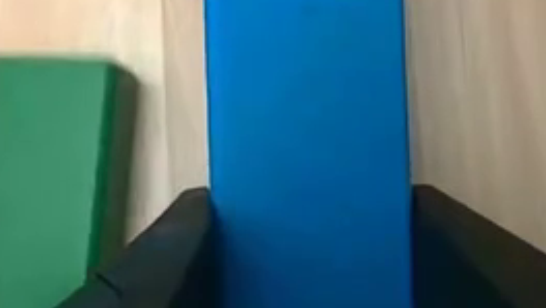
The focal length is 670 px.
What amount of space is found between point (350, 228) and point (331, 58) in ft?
0.079

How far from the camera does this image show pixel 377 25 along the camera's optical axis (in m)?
0.095

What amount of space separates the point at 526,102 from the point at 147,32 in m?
0.072

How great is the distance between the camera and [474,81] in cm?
12.3

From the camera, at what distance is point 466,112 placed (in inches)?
4.83

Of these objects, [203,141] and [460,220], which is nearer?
[460,220]

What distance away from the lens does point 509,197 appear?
121mm

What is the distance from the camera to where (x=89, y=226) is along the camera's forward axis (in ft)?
0.371

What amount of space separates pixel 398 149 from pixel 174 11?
57 mm

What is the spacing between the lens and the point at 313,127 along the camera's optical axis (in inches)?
3.76

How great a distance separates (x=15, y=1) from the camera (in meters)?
0.132

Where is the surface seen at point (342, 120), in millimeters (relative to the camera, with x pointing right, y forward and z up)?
(10, 95, 5)

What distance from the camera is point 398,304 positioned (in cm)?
9.6

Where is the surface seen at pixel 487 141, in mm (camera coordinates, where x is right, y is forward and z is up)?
(38, 122, 2)

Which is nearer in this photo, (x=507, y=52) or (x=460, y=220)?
(x=460, y=220)

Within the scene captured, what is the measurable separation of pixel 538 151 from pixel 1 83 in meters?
0.096

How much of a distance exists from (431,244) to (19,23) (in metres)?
0.091

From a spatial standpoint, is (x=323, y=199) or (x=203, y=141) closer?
(x=323, y=199)

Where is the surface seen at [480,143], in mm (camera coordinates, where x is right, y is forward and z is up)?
(37, 122, 2)

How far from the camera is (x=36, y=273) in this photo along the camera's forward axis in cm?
11.3
